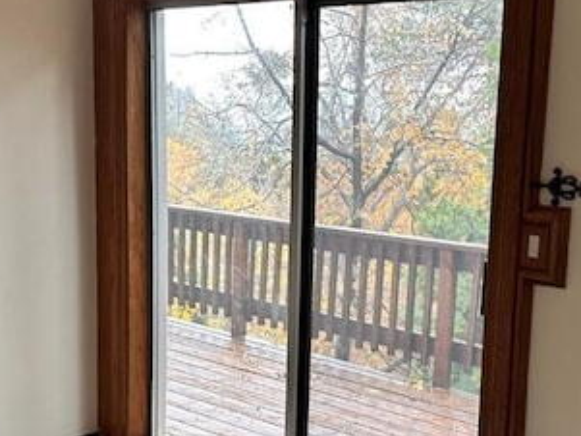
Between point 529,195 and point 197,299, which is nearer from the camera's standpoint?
point 529,195

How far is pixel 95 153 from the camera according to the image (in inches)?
127

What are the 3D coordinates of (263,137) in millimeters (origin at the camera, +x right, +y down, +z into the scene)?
(-90, -278, 2843)

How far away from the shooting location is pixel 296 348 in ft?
9.10

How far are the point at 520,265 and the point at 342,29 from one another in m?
1.00

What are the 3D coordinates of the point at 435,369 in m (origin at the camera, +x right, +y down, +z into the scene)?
(0.46, 0.48, 2.49)

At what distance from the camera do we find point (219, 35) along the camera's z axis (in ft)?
9.71

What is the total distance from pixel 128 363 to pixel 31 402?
0.38 m

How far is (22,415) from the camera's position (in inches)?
123

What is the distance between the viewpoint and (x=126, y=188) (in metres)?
3.14

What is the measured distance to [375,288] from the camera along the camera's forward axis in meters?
2.60

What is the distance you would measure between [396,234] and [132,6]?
4.39 feet

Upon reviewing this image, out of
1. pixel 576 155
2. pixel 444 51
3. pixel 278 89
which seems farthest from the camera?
pixel 278 89

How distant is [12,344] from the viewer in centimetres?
307

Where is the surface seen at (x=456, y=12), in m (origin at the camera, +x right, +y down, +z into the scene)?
(0.48, -0.59, 2.31)

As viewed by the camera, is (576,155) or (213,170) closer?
(576,155)

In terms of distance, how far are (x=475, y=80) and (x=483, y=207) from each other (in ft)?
1.20

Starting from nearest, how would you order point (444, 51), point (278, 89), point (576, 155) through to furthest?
point (576, 155) → point (444, 51) → point (278, 89)

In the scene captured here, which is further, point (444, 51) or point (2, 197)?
point (2, 197)

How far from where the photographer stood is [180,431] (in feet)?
10.8

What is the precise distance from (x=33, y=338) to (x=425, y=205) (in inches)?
63.9

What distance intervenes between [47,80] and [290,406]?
148 cm

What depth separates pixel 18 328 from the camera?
308cm
